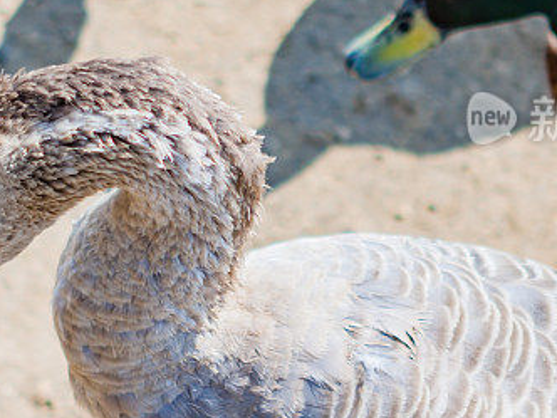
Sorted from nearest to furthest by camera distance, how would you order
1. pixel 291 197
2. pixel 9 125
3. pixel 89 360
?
pixel 9 125
pixel 89 360
pixel 291 197

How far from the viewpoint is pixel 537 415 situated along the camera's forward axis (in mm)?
2837

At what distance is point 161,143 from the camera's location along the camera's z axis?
251cm

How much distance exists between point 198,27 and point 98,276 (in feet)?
6.60

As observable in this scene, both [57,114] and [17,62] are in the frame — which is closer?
[57,114]

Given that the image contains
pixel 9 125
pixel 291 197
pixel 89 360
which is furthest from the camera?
pixel 291 197

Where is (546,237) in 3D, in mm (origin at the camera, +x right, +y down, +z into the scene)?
(918, 94, 4388)

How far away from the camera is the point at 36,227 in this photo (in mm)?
2688

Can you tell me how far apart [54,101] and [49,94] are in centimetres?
2

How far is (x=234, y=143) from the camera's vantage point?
8.54 feet

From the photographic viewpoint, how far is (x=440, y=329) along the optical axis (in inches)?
116

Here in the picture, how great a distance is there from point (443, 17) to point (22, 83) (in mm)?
1820

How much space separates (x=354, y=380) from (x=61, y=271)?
0.75 metres

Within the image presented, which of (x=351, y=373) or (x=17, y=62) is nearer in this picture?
(x=351, y=373)

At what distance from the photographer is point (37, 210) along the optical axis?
103 inches

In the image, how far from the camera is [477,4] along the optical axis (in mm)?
3890

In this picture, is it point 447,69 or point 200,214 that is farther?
point 447,69

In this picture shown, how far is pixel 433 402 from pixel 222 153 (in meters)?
0.74

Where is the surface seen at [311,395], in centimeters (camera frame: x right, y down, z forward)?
(7, 41, 280)

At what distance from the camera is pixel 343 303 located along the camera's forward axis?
9.71ft

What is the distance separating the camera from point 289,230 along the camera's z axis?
4.25 m

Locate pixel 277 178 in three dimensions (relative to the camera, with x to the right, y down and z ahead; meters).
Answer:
(0.00, -0.11, 4.35)

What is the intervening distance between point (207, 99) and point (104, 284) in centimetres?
51
